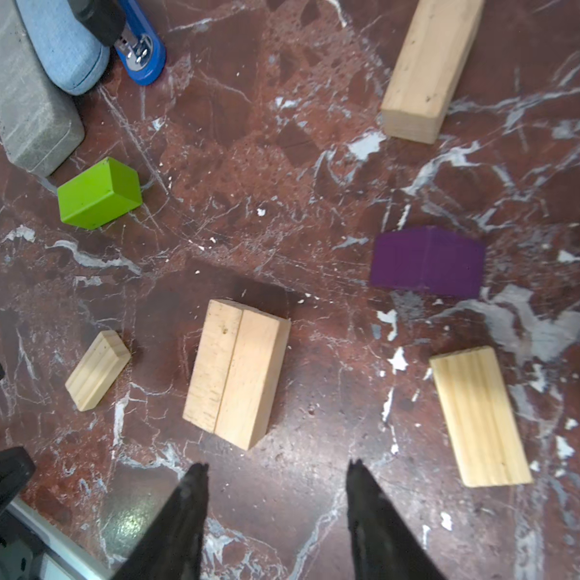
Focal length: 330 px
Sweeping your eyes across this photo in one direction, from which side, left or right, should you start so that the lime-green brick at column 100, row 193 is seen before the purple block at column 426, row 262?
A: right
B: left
B: left
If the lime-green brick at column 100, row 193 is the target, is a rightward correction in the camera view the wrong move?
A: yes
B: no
A: yes
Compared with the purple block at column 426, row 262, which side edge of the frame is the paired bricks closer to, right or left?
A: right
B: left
B: left
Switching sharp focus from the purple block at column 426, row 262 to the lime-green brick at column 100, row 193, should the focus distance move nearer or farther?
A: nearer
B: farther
B: farther
